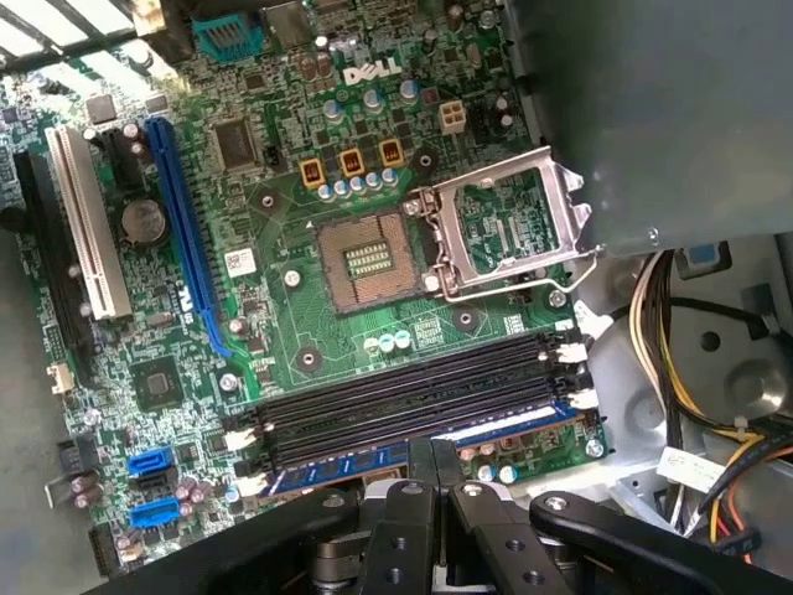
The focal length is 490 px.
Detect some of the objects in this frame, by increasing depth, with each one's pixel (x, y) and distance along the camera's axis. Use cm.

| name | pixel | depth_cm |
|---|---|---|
| bundled power cable | [649, 311] | 22.3 |
| green computer motherboard | [274, 262] | 22.7 |

